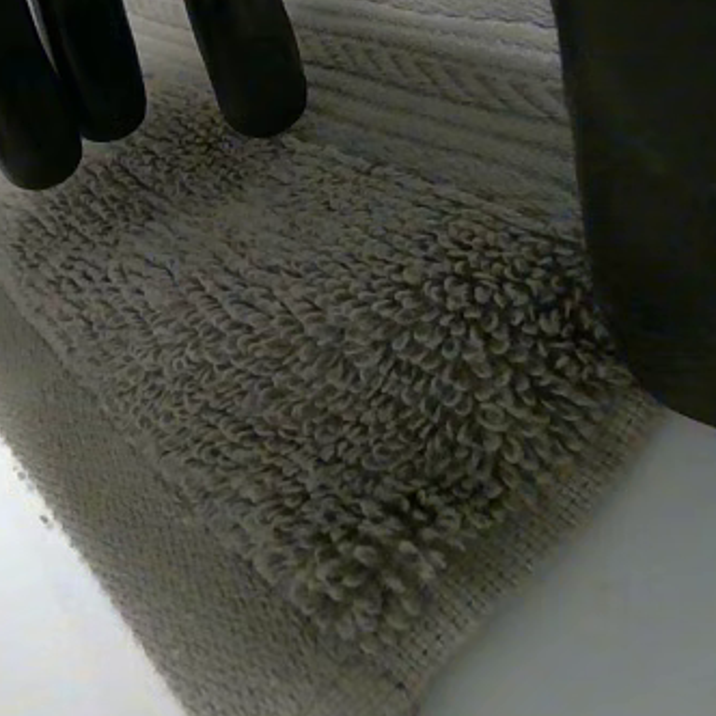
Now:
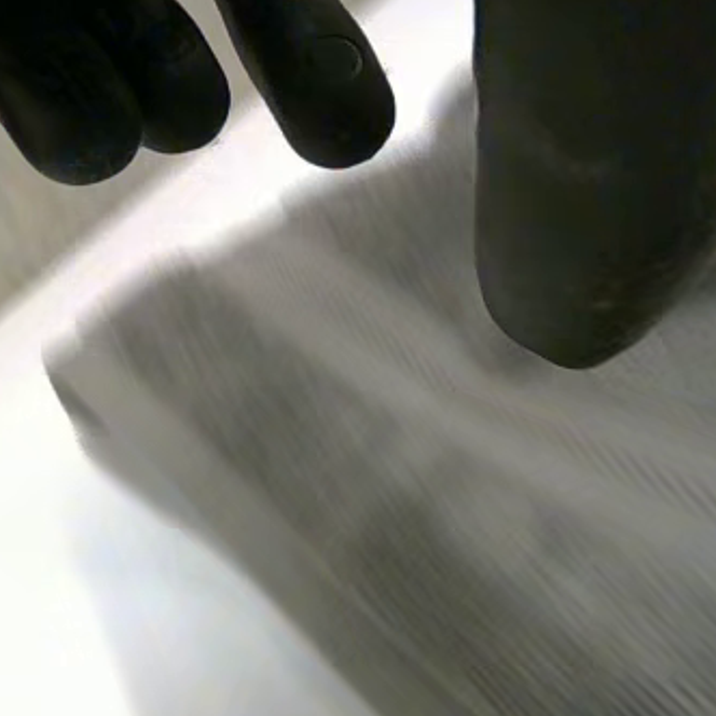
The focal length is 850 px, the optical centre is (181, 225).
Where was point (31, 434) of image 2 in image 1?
out of view
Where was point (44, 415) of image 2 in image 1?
out of view
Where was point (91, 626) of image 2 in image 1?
out of view
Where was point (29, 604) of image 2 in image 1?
out of view
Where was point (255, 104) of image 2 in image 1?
out of view
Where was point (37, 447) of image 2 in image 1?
out of view
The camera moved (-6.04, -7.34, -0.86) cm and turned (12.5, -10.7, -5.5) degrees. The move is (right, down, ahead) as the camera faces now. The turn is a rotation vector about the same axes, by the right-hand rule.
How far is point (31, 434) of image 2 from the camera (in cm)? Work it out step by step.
Same point in image 1: out of view, so can't triangulate
Estimated depth ≈ 46.0 cm
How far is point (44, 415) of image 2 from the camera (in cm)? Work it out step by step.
Same point in image 1: out of view, so can't triangulate
Estimated depth ≈ 46.8 cm
